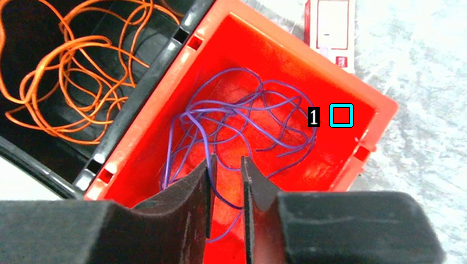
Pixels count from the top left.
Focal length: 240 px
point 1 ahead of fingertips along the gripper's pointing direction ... 2.7 cm
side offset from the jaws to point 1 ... 7.4 cm right
